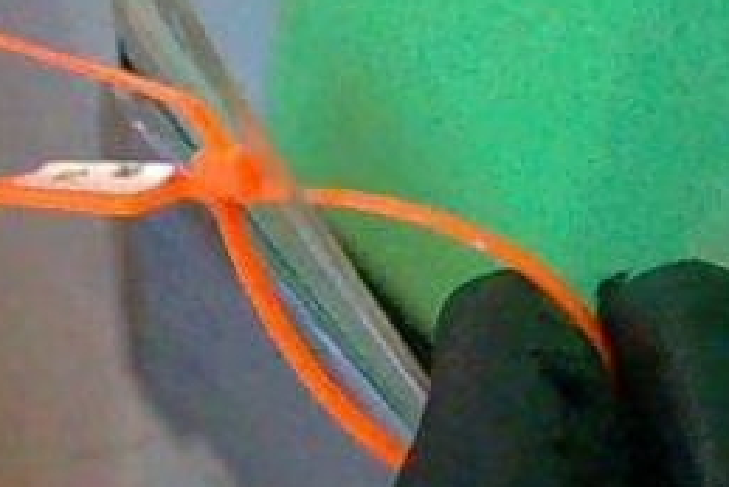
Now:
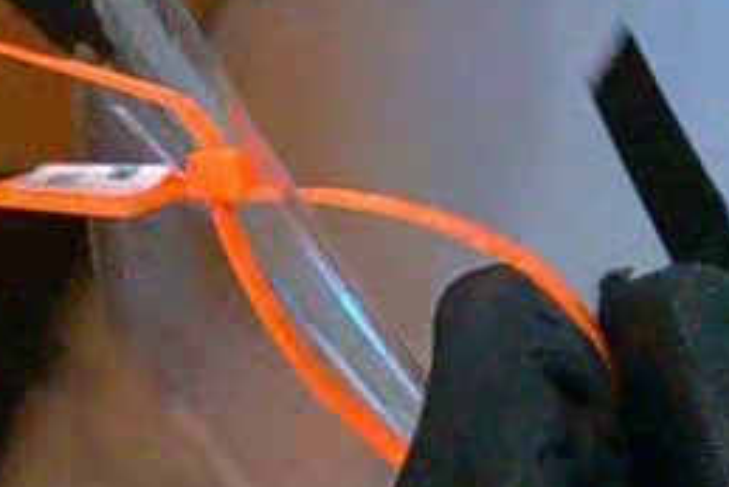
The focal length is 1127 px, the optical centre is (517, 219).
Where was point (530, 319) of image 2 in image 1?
on the gripper
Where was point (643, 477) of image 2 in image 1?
on the gripper
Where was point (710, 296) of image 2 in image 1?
on the gripper
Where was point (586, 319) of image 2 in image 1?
on the gripper
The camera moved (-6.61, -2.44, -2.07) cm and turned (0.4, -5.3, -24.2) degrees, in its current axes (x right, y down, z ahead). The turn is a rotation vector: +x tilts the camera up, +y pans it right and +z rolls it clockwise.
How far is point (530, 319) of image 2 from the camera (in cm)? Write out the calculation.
Same point in image 1: it moves with the camera, so can't triangulate
Estimated depth ≈ 8.0 cm
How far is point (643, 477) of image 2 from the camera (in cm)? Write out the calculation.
Same point in image 1: it moves with the camera, so can't triangulate
Estimated depth ≈ 7.1 cm
